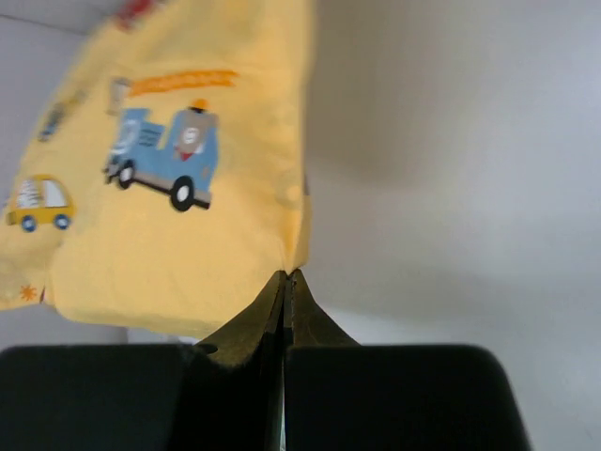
How far back from the lens is pixel 169,229 (cm)? Answer in a sentence.
In this image, the depth of pixel 169,229 is roughly 20.2 centimetres.
So how far is pixel 322,115 from pixel 332,212 (cm)? Answer in a sentence.
Taking depth into account, pixel 322,115 and pixel 332,212 are 9.1 centimetres apart.
What's the camera's distance to pixel 332,212 (cm)? Answer in a sentence.
In camera coordinates, pixel 332,212 has a depth of 35.6 centimetres.
How far away does pixel 21,91 sit from the point where this was shot (cm)? Answer in a sentence.
Looking through the camera, pixel 21,91 is about 66.3 centimetres away.
